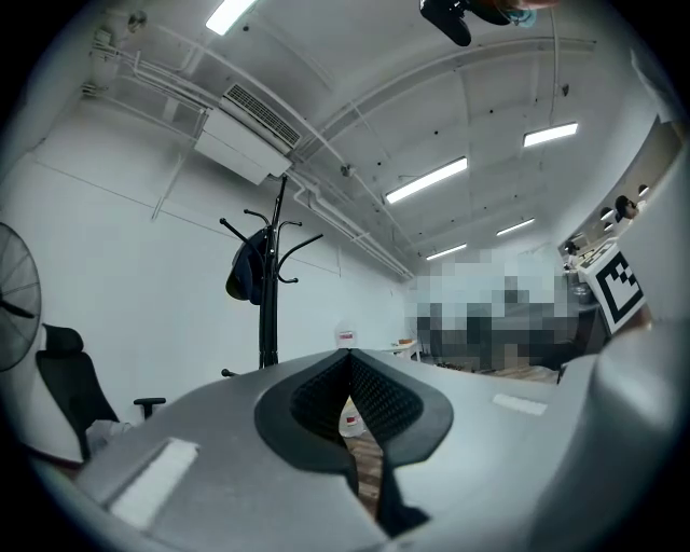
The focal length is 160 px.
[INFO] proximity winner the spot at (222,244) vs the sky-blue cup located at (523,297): Not in this picture
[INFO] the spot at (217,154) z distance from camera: 1.12 meters
